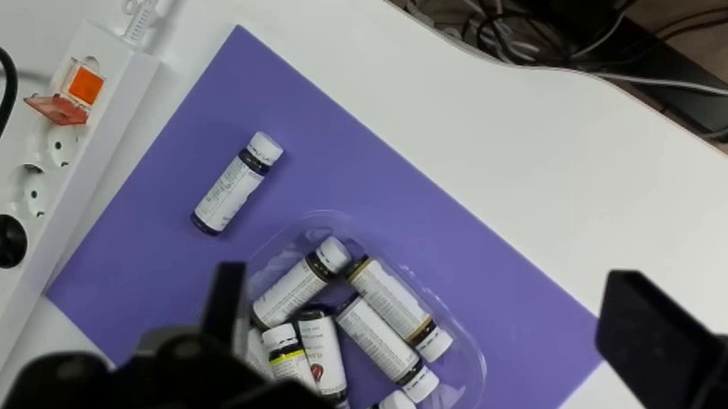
Seen from the camera, which is farther off, point (497,11) or point (187,77)? Format: JSON
Answer: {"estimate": "point (497,11)"}
Camera-to-point (55,60) range in inches? Format: JSON
Answer: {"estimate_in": 18.9}
Which is nearer to the camera, would you say: point (226,11) or point (715,107)? Format: JSON
Answer: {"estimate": "point (226,11)"}
Point (346,396) is how far from the camera in inches? Format: JSON
Answer: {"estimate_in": 17.6}
Measure point (715,107) to point (524,348), straight line. Use inches. Format: JSON
Answer: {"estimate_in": 32.2}
Range to point (524,348) in inches? Format: JSON
Answer: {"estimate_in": 16.9}
